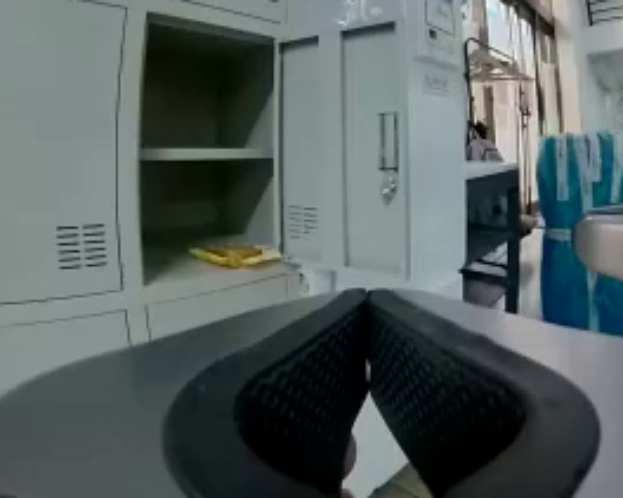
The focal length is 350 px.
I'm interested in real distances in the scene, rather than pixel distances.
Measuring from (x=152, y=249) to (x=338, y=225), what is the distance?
0.418m

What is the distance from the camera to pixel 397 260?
559 millimetres

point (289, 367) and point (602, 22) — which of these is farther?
point (602, 22)

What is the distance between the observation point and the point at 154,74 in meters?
0.800

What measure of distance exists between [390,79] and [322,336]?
49.1 centimetres

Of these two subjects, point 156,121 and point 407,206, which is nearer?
point 407,206

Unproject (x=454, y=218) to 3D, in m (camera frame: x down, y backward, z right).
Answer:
(-0.070, -0.943, 0.390)

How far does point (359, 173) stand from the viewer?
22.05 inches

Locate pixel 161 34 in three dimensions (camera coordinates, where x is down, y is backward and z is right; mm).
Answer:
(-357, -533, -280)

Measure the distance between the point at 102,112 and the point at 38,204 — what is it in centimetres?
15.1

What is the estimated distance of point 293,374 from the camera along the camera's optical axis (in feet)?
0.276

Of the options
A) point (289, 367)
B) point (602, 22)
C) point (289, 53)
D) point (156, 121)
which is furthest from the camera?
point (602, 22)

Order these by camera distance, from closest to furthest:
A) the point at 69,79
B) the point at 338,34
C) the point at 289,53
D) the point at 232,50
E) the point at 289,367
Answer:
the point at 289,367 < the point at 69,79 < the point at 338,34 < the point at 289,53 < the point at 232,50

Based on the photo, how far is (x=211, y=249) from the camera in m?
0.689

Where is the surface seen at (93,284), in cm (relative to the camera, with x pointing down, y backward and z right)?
(6.5, -50.1, -30.9)

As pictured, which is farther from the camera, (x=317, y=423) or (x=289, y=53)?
(x=289, y=53)

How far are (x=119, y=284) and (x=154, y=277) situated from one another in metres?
0.079

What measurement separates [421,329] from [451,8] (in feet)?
7.152

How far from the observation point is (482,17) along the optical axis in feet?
7.917

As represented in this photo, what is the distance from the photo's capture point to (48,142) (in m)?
0.415

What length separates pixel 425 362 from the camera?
0.088 meters

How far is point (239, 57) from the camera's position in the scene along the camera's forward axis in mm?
772

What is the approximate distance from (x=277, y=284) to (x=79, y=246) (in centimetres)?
34.3
